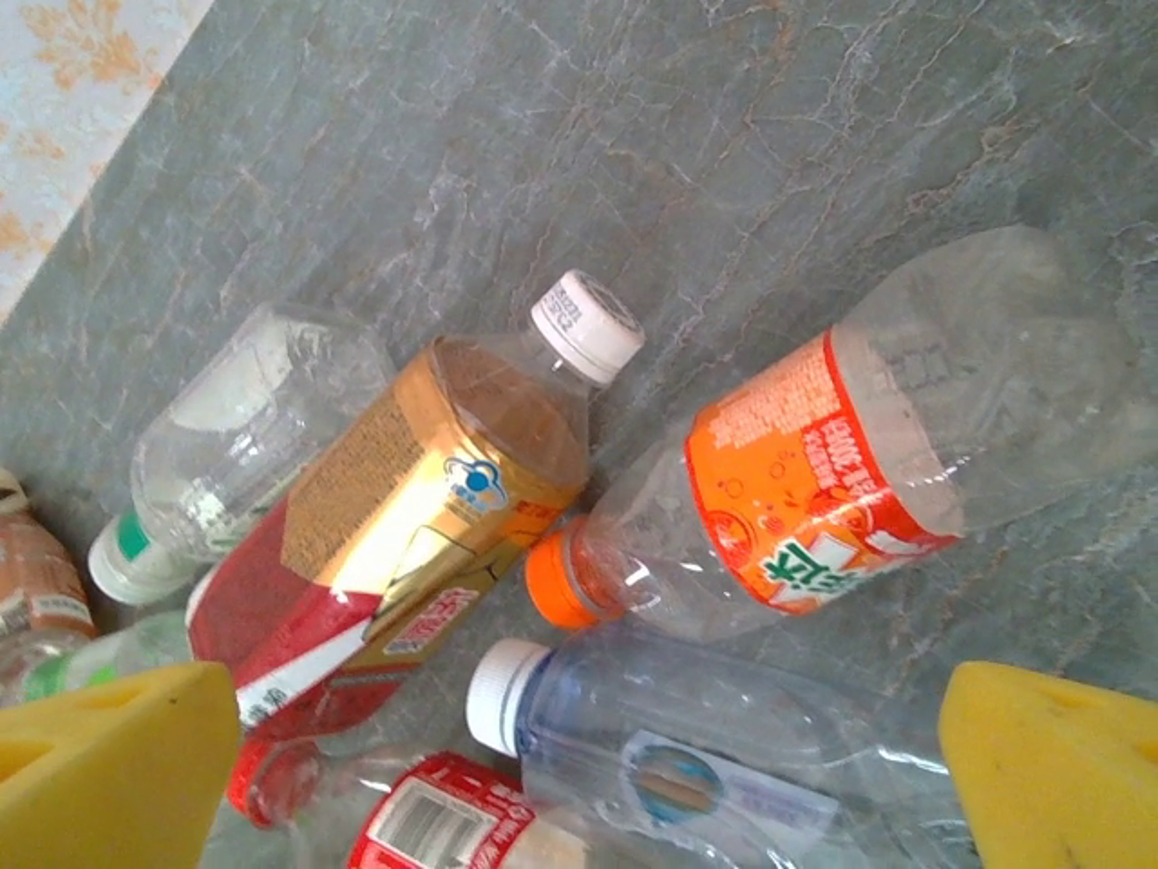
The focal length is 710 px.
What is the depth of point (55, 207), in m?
0.435
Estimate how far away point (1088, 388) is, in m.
0.122
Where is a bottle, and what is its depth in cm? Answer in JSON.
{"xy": [974, 390], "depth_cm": 13.0}
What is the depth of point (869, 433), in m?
0.140
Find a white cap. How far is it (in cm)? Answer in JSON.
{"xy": [597, 335], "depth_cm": 18.8}
